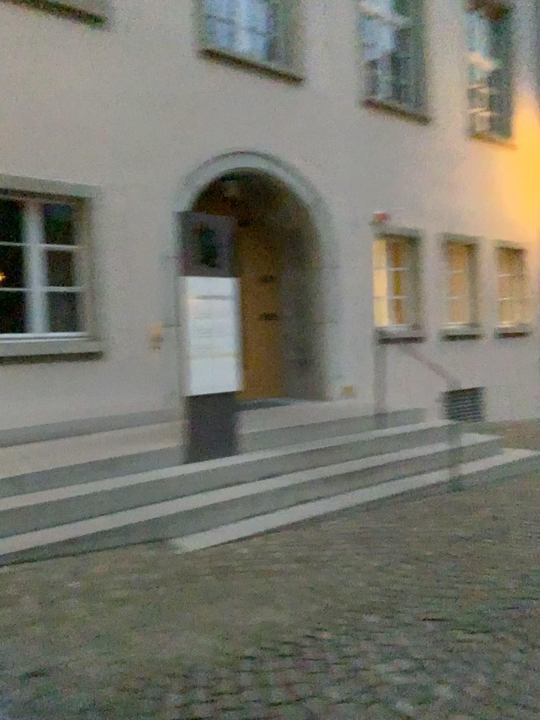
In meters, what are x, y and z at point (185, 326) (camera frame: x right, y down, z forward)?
(-0.66, -0.21, 4.78)

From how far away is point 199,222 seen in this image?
4.91 m

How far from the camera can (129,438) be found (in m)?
4.66

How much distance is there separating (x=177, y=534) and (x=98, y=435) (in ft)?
3.64

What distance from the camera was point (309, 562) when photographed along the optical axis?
3.68 metres

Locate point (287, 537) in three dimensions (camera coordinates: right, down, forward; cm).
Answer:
(12, 126, 411)

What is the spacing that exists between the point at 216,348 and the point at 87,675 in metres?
2.95

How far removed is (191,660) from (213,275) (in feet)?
10.2

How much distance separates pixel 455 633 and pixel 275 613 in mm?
865

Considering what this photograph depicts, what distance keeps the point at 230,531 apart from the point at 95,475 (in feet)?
3.49

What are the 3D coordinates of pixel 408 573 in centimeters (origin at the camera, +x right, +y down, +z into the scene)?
(82, 131, 356)

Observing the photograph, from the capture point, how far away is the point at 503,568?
3.71 meters

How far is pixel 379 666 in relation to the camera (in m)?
2.54

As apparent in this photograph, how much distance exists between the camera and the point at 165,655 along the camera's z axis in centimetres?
255

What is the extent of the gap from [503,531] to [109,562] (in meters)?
2.78

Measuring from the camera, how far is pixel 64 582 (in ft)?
10.5

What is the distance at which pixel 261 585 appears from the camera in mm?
3320

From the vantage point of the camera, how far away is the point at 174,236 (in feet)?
16.0
